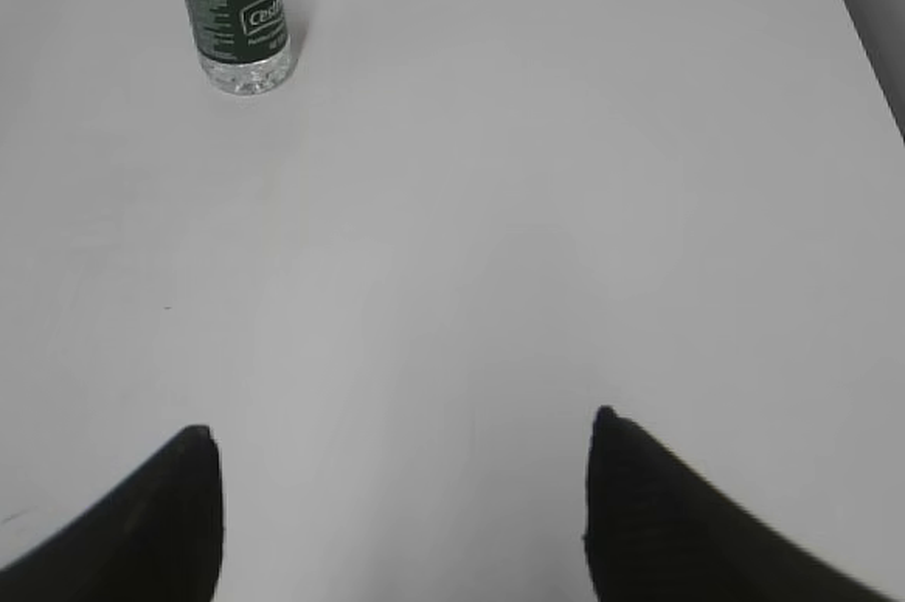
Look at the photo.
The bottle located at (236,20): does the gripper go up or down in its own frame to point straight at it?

up

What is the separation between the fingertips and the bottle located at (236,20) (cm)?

40.8

